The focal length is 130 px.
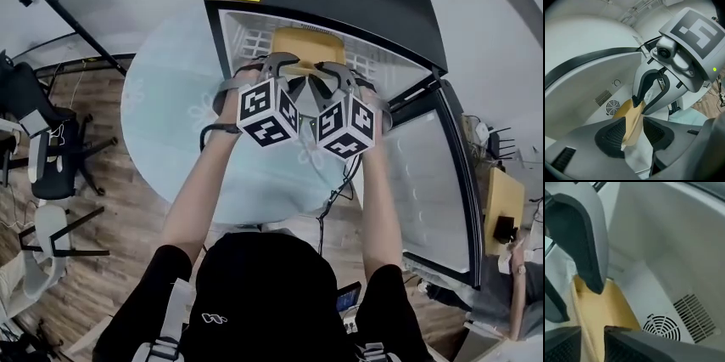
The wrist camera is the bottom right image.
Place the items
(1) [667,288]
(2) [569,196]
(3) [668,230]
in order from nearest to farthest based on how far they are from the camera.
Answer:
(2) [569,196]
(3) [668,230]
(1) [667,288]

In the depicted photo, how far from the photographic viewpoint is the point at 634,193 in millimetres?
191

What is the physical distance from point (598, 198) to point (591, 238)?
4.1 centimetres

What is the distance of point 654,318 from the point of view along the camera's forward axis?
286 mm

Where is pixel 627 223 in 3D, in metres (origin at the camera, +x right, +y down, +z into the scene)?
(-0.010, -0.089, 0.239)

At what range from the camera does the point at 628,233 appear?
0.257 meters

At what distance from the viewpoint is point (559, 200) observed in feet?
0.290

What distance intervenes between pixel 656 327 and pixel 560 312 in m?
0.217

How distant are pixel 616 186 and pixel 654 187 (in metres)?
0.074

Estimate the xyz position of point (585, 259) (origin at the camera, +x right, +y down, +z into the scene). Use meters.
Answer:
(-0.047, -0.012, 0.122)

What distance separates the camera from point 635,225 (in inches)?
9.72

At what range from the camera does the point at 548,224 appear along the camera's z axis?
0.364 ft

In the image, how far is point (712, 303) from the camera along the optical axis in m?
0.243

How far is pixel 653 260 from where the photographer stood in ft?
1.095

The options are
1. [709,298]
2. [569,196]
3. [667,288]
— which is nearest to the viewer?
[569,196]

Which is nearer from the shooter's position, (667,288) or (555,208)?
(555,208)

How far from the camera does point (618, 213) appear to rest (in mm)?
215

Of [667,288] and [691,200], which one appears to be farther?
[667,288]

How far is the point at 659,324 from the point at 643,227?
0.197 meters

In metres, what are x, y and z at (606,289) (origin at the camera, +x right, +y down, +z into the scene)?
(-0.045, 0.030, 0.217)

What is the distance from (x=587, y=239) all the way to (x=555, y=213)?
4.3 centimetres

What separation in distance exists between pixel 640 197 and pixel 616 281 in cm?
22.3

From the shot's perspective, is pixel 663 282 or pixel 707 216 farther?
pixel 663 282
